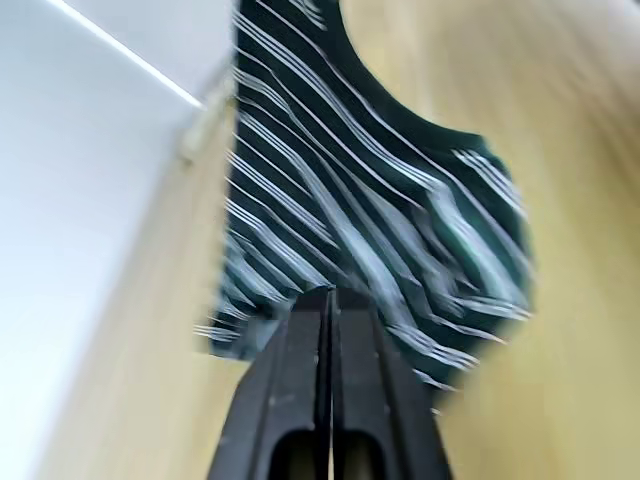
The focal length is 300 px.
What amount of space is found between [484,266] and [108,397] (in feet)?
1.930

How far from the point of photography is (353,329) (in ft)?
0.224

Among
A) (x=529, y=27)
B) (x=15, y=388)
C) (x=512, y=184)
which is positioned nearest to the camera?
(x=512, y=184)

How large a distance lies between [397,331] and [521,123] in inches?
6.28

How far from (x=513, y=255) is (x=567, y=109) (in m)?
0.106

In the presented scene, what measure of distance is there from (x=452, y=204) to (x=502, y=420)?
0.115m

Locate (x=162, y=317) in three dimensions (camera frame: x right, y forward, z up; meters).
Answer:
(-0.256, 0.479, -0.093)

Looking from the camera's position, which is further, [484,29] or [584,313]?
[484,29]

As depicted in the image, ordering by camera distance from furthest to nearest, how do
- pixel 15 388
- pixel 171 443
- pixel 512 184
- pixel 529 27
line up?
pixel 15 388, pixel 171 443, pixel 529 27, pixel 512 184

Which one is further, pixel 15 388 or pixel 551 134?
pixel 15 388

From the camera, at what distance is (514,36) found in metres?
0.228

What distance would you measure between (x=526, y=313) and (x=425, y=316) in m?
0.049

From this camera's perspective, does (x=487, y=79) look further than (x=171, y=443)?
No

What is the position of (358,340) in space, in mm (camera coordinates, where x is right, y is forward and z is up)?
(7, 66, -18)

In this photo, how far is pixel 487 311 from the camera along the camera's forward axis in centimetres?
15.2

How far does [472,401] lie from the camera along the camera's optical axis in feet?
0.519

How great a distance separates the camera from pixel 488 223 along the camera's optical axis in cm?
16.5

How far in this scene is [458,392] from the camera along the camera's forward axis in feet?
0.525

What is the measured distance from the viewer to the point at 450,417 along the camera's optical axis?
0.162 meters

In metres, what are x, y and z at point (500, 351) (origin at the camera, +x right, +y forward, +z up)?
(0.091, 0.157, -0.048)

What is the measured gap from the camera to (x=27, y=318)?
0.605 meters

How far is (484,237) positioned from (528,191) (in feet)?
0.158

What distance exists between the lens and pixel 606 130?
0.542 ft
